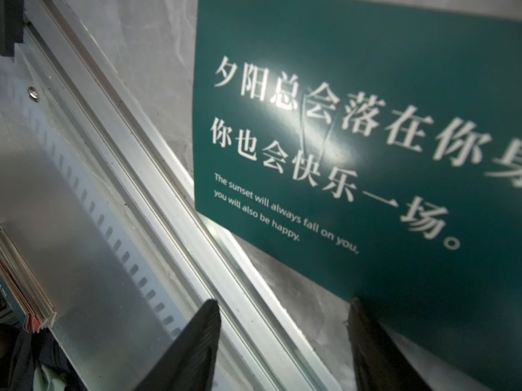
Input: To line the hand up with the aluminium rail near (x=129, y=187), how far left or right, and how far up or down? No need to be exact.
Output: Slide 10 cm to the left and 1 cm up.
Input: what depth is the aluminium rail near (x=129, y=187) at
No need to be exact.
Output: Roughly 15 cm.
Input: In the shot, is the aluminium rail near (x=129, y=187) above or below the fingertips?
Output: In the shot, the aluminium rail near (x=129, y=187) is above the fingertips.
